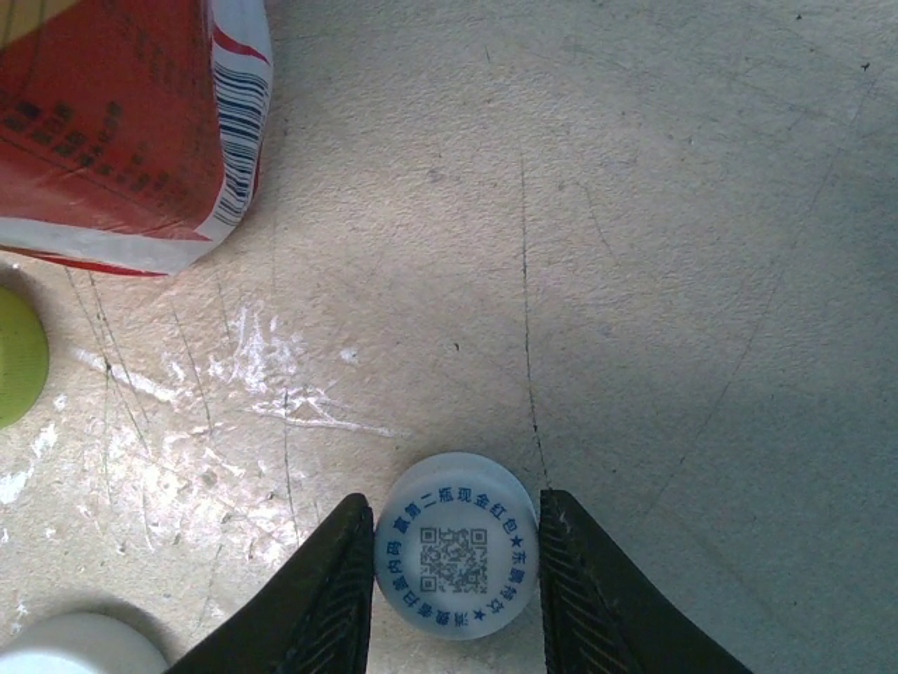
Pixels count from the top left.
Roughly how far is the white cap seen at [456, 545] from the yellow-green cap seen at [16, 358] in the actual scene? Measure in inches. -> 3.6 inches
Judging by the image, how wide do you think the white cap seen at [456, 545] is? Measure in inches. -> 1.1 inches
What distance separates the white cap seen at [456, 545] from the camera? Measure in inches. -> 3.6 inches
